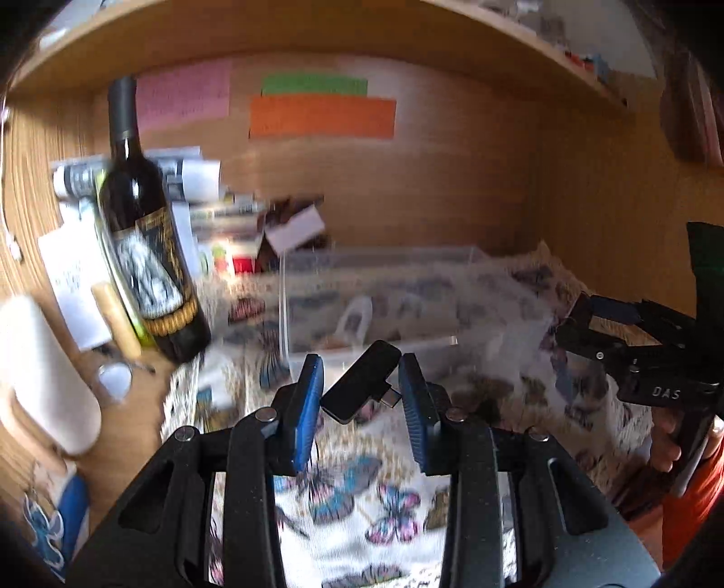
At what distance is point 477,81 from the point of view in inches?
12.89

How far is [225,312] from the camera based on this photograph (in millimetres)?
304

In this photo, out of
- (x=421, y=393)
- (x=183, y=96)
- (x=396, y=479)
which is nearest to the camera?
(x=421, y=393)

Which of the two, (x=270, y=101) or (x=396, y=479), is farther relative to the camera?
(x=270, y=101)

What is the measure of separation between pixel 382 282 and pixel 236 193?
23.7cm

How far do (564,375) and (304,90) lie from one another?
491 mm

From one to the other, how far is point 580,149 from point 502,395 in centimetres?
43.2

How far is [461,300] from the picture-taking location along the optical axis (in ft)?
1.235

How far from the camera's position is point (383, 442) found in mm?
202

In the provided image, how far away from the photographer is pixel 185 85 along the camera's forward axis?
23.3 centimetres

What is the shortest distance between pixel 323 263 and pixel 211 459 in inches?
11.35

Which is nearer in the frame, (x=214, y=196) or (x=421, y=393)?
(x=421, y=393)

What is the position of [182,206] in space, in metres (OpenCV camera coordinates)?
(-0.175, -0.084, 0.220)

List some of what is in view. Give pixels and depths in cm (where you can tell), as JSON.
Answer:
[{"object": "dark wine bottle", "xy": [145, 235], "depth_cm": 17.3}, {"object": "clear plastic box", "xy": [375, 294]}, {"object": "white bottle", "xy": [45, 375]}, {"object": "small black USB-C adapter", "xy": [359, 381], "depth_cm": 12.0}]

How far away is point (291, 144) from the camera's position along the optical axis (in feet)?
1.097

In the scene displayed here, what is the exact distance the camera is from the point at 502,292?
11.99 inches

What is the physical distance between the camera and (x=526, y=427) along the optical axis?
0.209m

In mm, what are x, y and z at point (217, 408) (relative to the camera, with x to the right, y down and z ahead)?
(-129, 103, 209)
